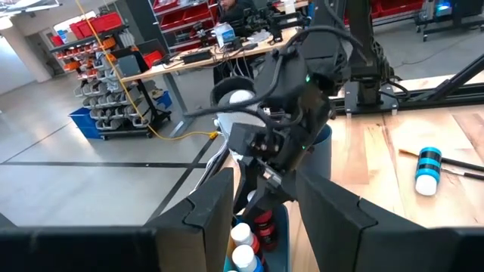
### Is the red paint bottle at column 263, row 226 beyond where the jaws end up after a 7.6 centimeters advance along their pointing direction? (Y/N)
Y.

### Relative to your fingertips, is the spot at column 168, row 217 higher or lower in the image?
Lower.

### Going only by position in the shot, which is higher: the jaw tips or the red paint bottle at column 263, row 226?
The jaw tips.

